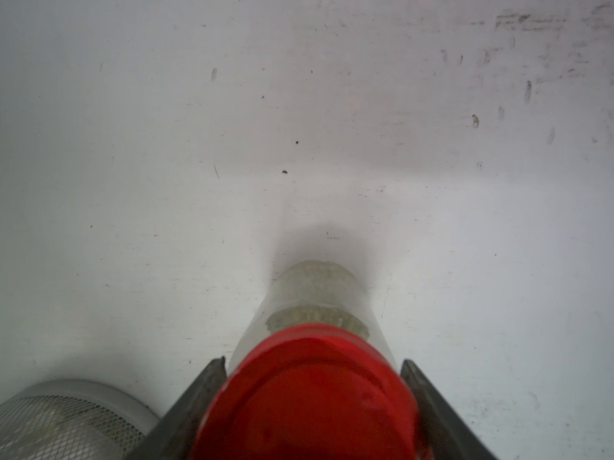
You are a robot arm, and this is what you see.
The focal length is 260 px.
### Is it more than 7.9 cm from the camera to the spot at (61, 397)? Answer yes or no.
yes

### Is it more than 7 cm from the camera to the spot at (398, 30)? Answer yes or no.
yes

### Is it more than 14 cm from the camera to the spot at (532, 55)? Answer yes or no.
yes

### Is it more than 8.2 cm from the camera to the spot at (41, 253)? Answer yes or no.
yes

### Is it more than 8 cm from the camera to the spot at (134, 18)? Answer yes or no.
yes

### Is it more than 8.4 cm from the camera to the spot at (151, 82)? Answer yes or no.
yes

